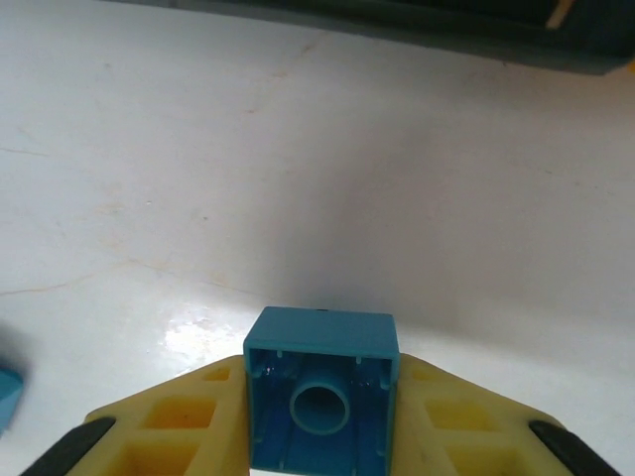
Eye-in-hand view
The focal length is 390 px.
closer to viewer pixel [115, 177] vs the small blue lego at [322, 341] = the small blue lego at [322, 341]
the small blue lego at [322, 341] to pixel [547, 276] straight line = 66 millimeters
pixel [582, 215] depth estimate = 100 millimeters
distance between pixel [115, 177] and pixel [582, 215] = 131 millimeters
nearer item, pixel [279, 27] vs pixel [60, 329] = pixel [279, 27]
distance from pixel [202, 266] to pixel [299, 43] = 68 millimeters
depth reading for pixel [202, 266] = 118 millimeters
